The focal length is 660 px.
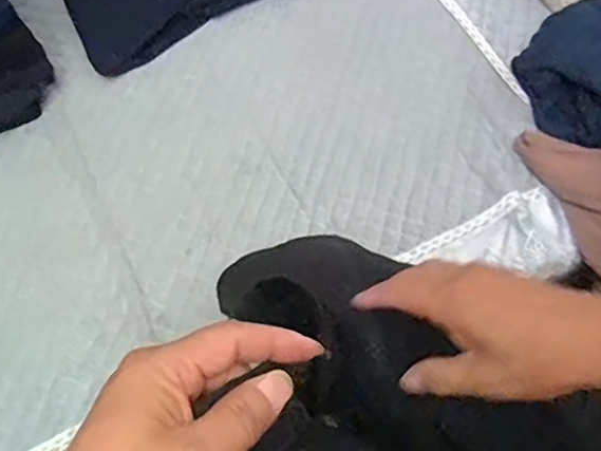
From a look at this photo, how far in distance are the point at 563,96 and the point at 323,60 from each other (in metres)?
0.326

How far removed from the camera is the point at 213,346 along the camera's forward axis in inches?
12.08

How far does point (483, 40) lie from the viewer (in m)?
0.976

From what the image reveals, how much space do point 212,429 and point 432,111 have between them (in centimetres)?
71.0

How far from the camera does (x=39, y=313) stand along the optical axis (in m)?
0.763

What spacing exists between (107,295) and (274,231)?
21.1 centimetres

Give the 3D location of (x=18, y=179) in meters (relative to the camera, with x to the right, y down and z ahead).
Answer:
(-0.363, -0.060, 0.835)

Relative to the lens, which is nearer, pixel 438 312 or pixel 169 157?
pixel 438 312

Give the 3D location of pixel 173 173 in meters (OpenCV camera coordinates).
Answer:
(-0.164, -0.067, 0.846)

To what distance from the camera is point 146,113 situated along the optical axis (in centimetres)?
88.6

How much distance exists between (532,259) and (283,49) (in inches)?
17.56

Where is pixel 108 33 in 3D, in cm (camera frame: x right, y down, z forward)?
(-28.0, -28.0, 94.2)

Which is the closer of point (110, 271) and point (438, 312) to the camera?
point (438, 312)

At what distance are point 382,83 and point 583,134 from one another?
0.893 feet

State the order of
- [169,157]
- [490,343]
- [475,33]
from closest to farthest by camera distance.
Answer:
[490,343]
[169,157]
[475,33]

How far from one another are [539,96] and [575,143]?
0.082m

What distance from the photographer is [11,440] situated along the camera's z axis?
706mm

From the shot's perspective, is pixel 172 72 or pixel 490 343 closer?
pixel 490 343

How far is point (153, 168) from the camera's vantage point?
2.783 ft

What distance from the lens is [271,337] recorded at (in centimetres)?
32.5

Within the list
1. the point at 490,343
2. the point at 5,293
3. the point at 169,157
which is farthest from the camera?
the point at 169,157

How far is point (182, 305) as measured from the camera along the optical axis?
2.496 feet

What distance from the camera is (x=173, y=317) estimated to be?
75.4 centimetres
